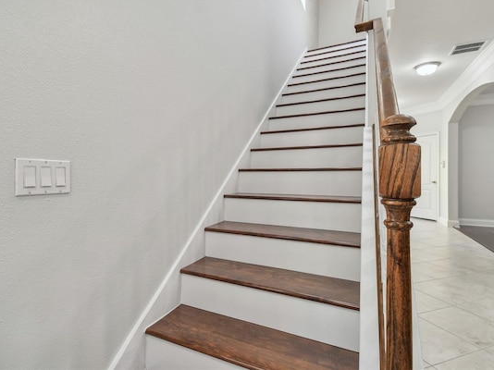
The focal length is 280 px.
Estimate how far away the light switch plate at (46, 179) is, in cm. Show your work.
Edges: (14, 177), (70, 177)
True span: about 17.2 cm
Apparent span = 70 - 14 = 56 px
Distance = focal length * true span / apparent span = 280 * 17.2 / 56 = 86.0 cm
